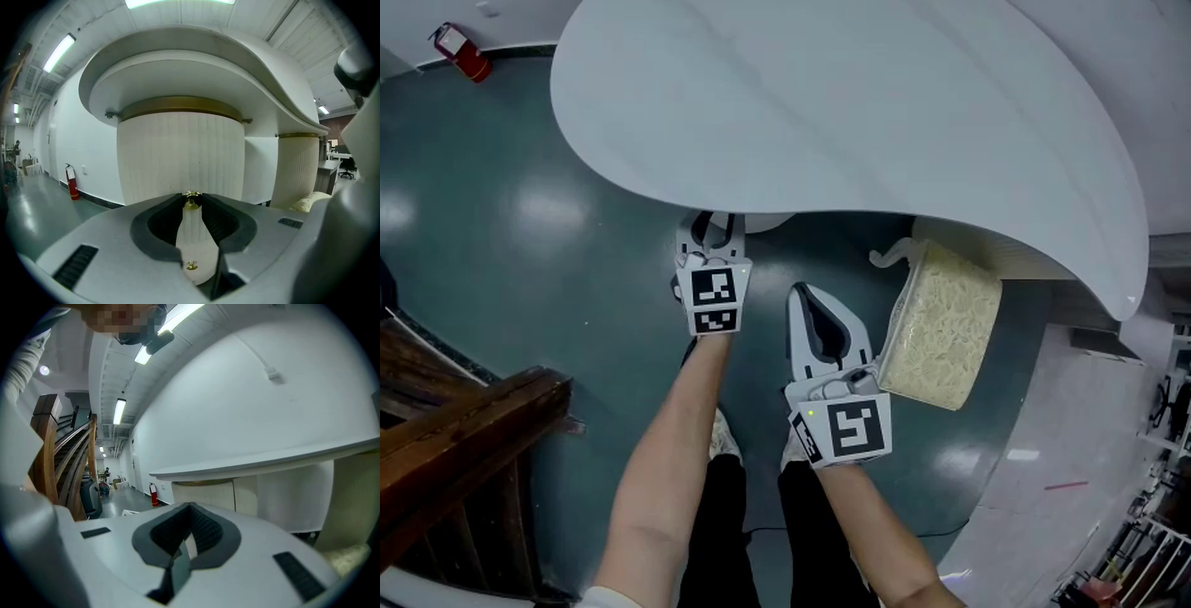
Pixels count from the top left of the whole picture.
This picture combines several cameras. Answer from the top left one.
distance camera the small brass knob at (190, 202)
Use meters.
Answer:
0.097 m
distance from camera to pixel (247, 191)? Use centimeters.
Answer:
68.7 cm
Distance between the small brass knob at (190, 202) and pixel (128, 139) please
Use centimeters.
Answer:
12.4 cm
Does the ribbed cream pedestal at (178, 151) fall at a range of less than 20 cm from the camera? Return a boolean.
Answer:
True
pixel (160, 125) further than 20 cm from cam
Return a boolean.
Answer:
False
